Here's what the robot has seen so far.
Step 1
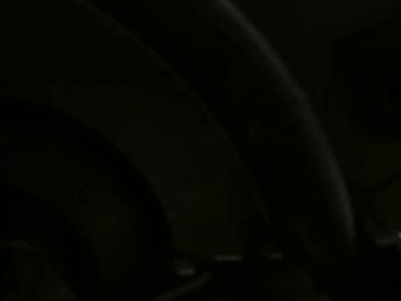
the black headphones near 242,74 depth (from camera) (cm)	12.4
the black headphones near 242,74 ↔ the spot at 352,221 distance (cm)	4.1
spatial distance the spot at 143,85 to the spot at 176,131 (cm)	2.1
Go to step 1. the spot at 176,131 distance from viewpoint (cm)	22.3
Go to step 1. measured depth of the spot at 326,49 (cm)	22.8
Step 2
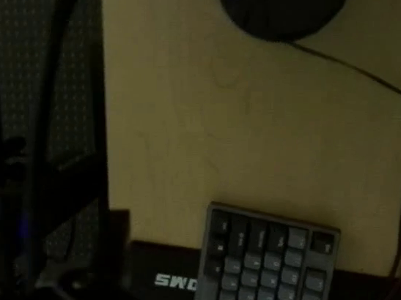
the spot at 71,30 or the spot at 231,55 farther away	spot at 71,30
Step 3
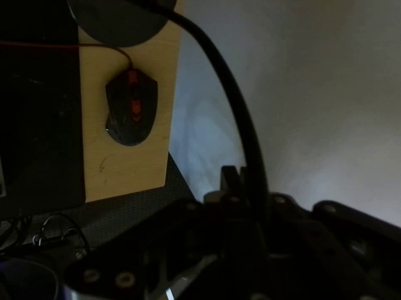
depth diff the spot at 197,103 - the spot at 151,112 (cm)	74.5
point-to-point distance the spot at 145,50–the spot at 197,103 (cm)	77.0
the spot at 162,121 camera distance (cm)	46.2
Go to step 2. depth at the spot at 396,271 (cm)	54.0
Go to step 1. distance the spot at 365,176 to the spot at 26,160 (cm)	13.2
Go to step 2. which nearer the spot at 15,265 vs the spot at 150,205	spot at 150,205
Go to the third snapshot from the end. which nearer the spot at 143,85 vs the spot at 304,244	spot at 304,244
